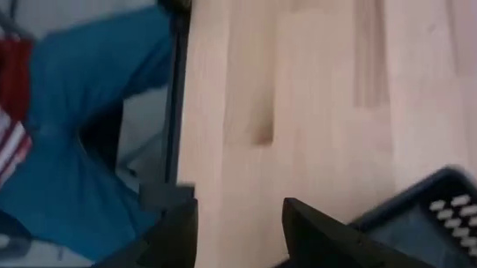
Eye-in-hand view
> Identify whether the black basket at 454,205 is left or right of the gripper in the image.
The answer is right.
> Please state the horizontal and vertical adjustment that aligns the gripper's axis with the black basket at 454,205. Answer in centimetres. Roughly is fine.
Move 14 cm right and 3 cm down.
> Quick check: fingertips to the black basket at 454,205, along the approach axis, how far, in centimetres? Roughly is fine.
6 cm or so.
